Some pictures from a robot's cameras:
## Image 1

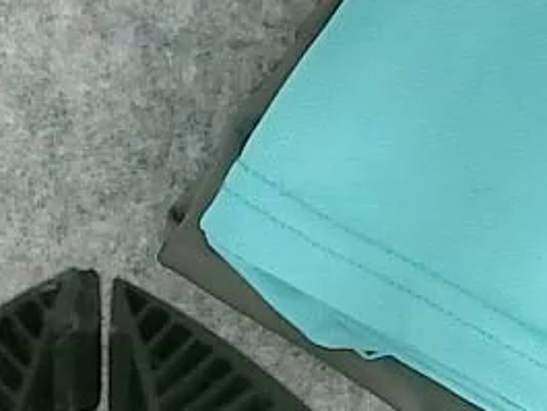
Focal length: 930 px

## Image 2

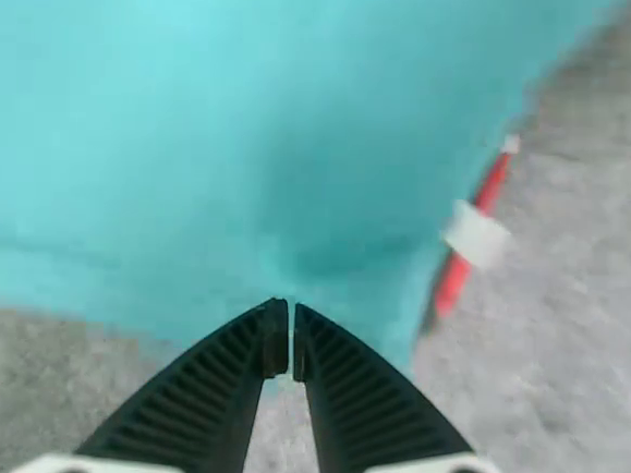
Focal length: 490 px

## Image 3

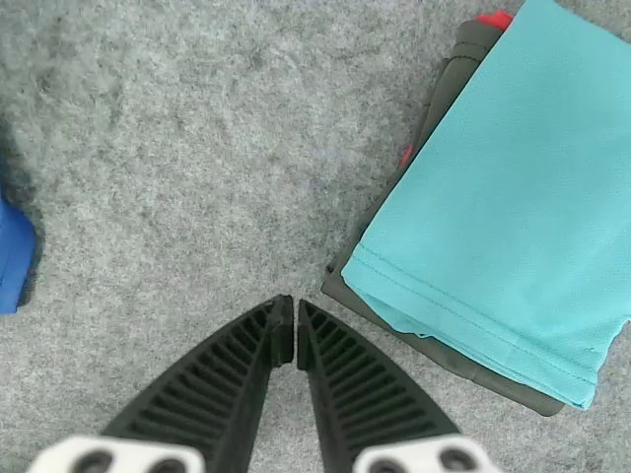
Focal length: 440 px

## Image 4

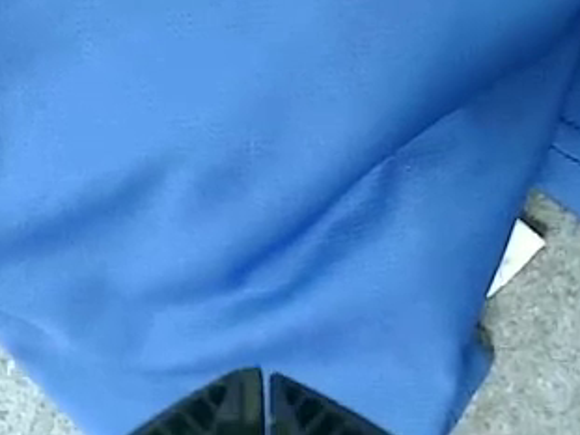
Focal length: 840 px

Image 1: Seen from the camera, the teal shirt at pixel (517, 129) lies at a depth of 223 mm.
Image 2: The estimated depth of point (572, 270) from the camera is 195 mm.
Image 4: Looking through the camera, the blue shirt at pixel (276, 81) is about 187 mm away.
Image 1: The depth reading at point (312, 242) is 221 mm.
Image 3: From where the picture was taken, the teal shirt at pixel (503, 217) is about 214 mm away.
